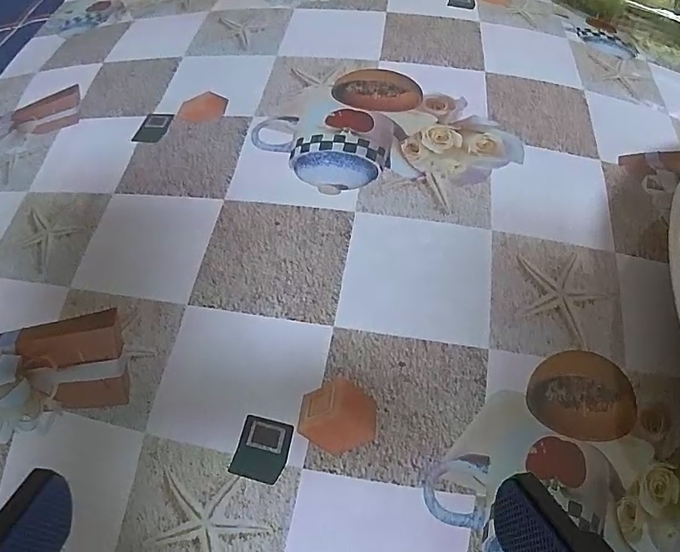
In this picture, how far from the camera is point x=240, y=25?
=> Estimated at 13.4 inches.
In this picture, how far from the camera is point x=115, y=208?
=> Estimated at 10.1 inches.
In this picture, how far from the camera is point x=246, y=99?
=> Estimated at 11.6 inches.
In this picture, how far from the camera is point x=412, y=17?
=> Estimated at 13.2 inches.
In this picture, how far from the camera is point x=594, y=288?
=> Estimated at 8.8 inches.
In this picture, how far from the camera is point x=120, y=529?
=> Estimated at 6.8 inches.
